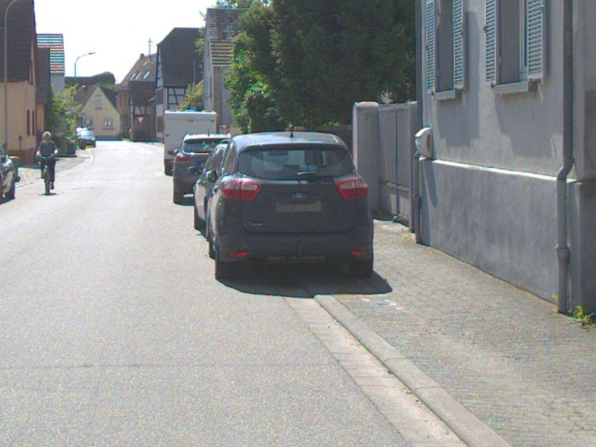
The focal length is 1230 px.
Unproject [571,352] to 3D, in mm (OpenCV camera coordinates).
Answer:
(1931, 865, 9039)

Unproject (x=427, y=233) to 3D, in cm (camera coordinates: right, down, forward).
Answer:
(178, 12, 1733)

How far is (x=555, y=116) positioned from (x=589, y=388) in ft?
13.0

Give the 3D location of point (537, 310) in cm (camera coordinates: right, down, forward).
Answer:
(203, 70, 1076)

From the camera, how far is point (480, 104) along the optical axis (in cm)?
1419

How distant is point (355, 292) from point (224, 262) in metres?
1.84

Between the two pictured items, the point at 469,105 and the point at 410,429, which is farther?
the point at 469,105

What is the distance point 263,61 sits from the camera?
91.3 feet

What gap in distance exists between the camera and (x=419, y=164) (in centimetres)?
1742

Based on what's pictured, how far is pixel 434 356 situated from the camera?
29.5 feet

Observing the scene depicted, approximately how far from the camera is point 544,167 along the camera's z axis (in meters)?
11.7

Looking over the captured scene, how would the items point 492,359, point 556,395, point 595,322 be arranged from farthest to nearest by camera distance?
point 595,322 > point 492,359 > point 556,395

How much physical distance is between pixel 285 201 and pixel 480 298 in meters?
2.70

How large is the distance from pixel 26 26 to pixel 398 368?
61679 millimetres

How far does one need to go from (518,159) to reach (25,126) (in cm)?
5582

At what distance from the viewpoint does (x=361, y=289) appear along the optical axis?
13.1 metres

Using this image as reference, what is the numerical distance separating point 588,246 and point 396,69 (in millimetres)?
15912

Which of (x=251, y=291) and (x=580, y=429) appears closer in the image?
(x=580, y=429)

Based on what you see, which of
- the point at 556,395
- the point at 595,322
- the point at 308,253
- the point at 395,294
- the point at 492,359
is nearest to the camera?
the point at 556,395

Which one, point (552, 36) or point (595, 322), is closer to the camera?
point (595, 322)

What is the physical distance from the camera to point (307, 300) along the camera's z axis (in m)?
12.2

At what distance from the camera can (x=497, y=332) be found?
9.90 meters

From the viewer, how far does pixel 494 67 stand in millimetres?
13359
